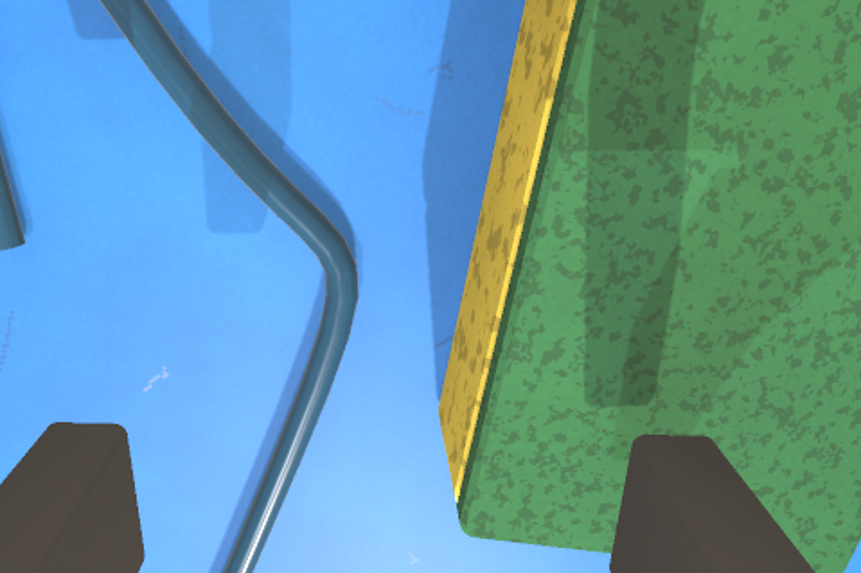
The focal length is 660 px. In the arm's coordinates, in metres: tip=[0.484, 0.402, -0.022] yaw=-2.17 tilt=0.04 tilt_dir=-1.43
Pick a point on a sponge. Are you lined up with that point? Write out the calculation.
Sponge: at (714, 193)
Going straight down, the gripper lands at: (373, 343)
Error right in the image ~ 0.045 m
Error up in the image ~ 0.040 m
Image right, in the arm's axes = (cos(yaw), sin(yaw)) = (cos(-2.17), sin(-2.17)) = (-0.564, -0.826)
Image up, in the arm's axes = (-sin(yaw), cos(yaw)) = (0.826, -0.564)
Move = error right * image right + error up * image up = 0.045 * (-0.564, -0.826) + 0.040 * (0.826, -0.564) = (0.008, -0.060) m
Goal = tip + move = (0.484, 0.402) + (0.008, -0.060) = (0.492, 0.342) m
Distance to move = sqrt(0.008**2 + (-0.060)**2) = 0.061 m
Lined up (within 0.02 m)? 0.061 >= 0.02, so no
